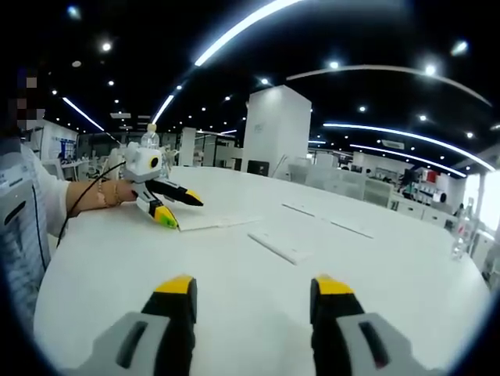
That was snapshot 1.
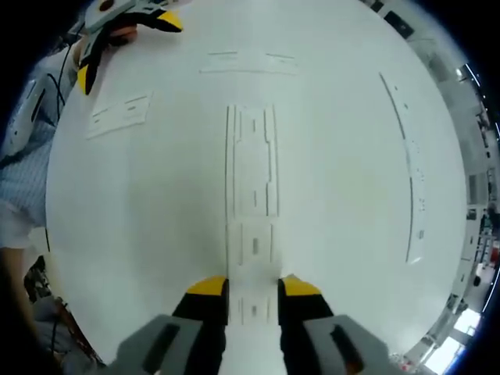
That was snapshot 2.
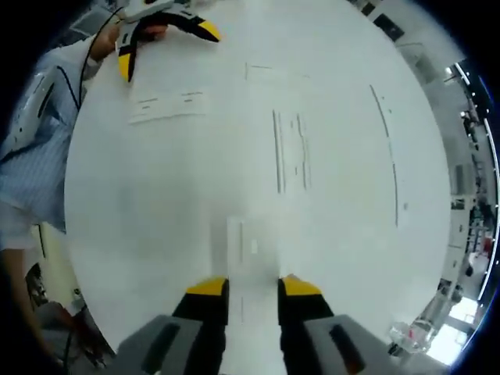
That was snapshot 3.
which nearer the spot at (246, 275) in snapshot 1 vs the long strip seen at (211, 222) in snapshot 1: The spot at (246, 275) in snapshot 1.
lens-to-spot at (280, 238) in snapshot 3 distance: 7.0 in.
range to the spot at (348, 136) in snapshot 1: 184.5 in.
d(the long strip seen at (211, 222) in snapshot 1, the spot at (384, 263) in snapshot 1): 13.2 in.
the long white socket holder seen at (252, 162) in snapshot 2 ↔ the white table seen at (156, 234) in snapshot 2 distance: 3.9 in.
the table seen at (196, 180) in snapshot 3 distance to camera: 6.6 in.
